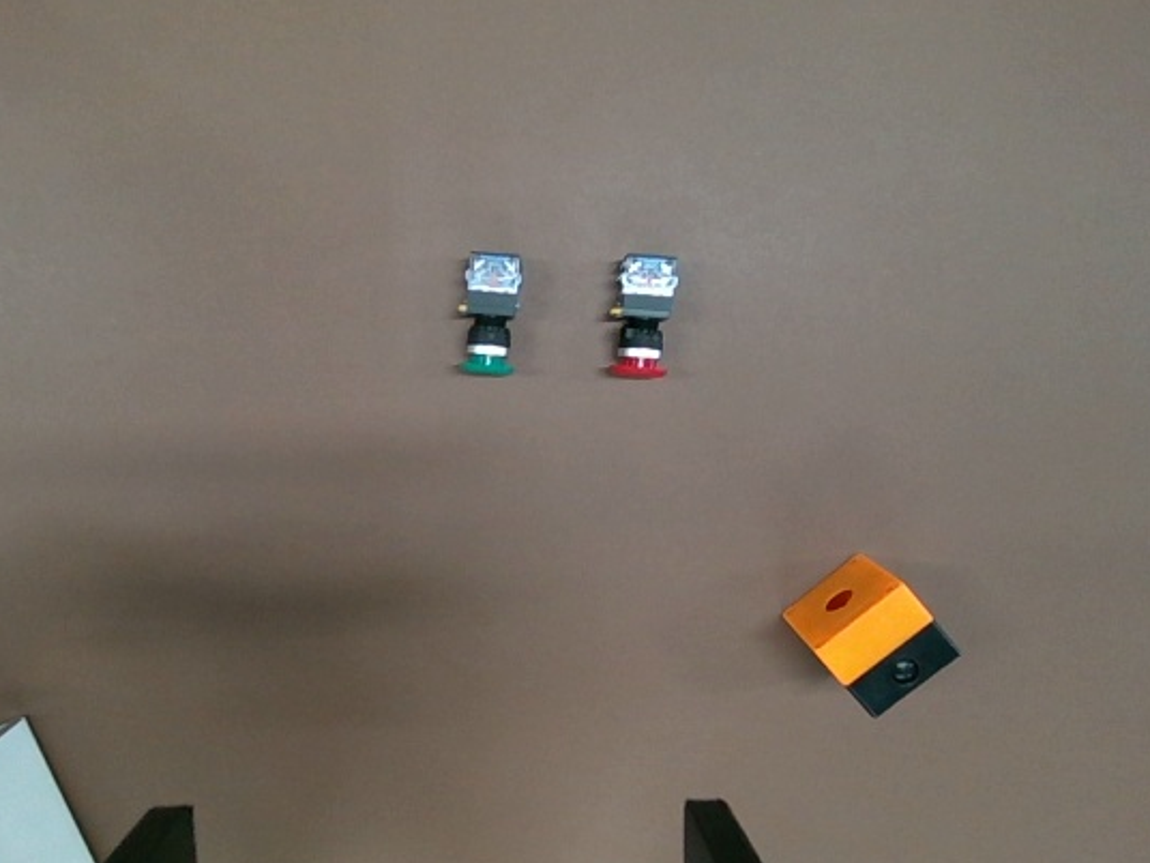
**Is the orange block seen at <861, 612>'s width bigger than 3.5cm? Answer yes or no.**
yes

